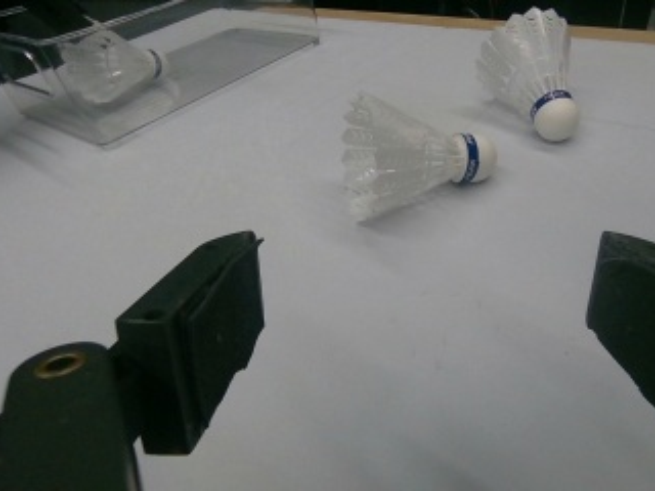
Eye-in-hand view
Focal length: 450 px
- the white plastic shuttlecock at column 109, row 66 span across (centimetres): 5.9
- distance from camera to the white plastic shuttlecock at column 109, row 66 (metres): 0.309
